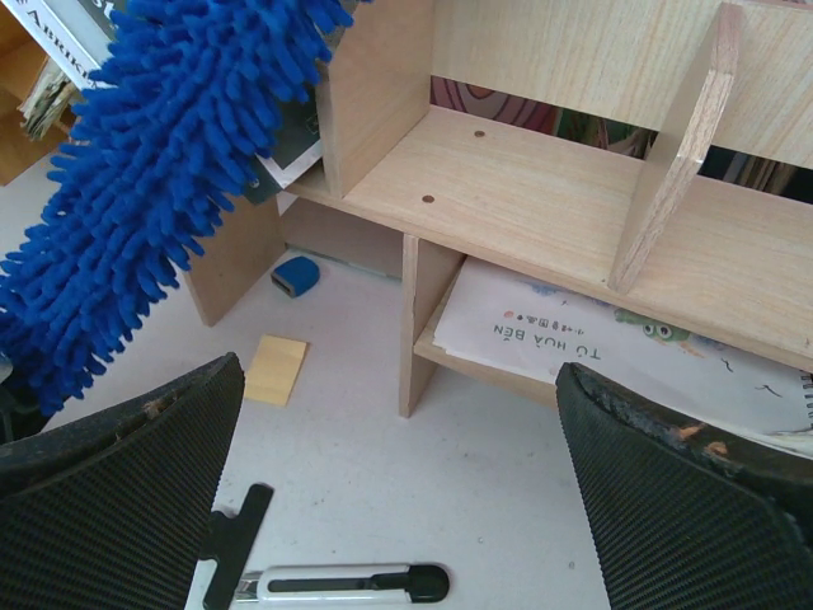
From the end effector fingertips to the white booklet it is 0.277 meters.
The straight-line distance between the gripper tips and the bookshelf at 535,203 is 0.224 meters.
